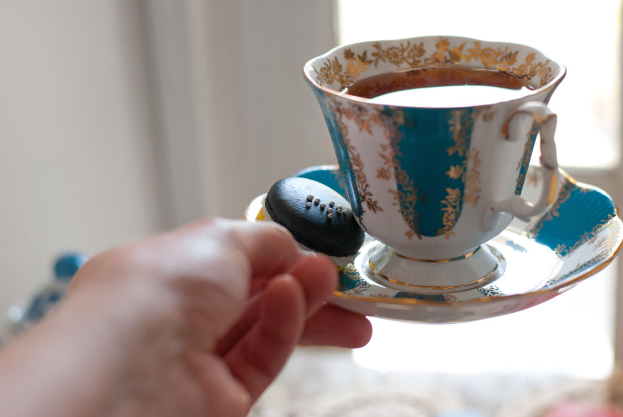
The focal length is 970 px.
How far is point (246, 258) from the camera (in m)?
0.296
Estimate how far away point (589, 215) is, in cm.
34.9
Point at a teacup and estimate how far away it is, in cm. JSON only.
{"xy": [438, 150], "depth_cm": 30.7}
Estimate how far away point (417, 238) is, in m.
0.325
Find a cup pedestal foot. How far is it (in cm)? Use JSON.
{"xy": [434, 270], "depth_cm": 32.9}
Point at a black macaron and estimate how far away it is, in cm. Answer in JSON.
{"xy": [314, 215], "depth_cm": 32.6}
